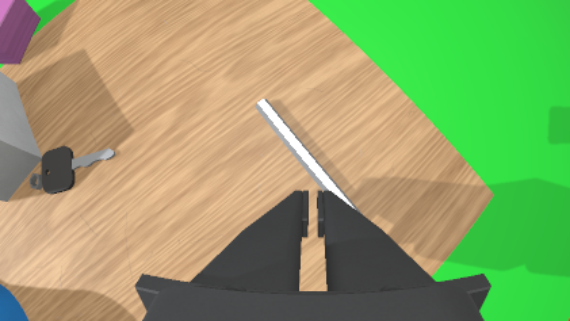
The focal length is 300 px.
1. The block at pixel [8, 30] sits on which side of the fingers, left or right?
Left
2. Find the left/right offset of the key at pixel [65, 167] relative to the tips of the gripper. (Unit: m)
Left: 0.147 metres
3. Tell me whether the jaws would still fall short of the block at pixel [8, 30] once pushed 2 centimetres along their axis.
Yes
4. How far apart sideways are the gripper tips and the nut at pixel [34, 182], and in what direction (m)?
Left: 0.176 metres
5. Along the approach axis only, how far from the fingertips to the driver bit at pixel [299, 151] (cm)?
Around 3.0 centimetres
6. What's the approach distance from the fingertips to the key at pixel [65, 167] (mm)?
Around 11 millimetres
